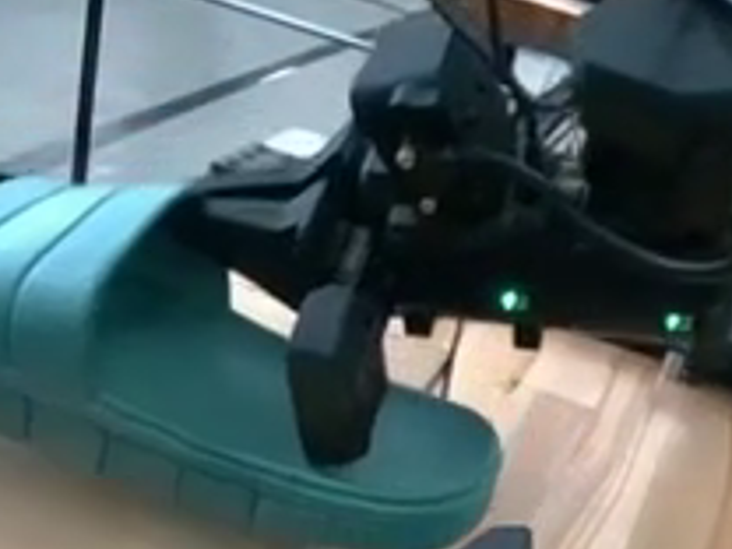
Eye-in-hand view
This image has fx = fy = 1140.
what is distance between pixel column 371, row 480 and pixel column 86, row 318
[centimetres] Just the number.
10.5
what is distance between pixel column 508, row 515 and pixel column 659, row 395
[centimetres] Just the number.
17.9
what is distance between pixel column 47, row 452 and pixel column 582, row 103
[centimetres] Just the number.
22.1
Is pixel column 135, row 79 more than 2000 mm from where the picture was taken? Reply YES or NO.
YES.
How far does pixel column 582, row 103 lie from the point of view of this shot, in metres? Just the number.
0.356
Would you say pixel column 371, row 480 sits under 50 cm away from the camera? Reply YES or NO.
YES.
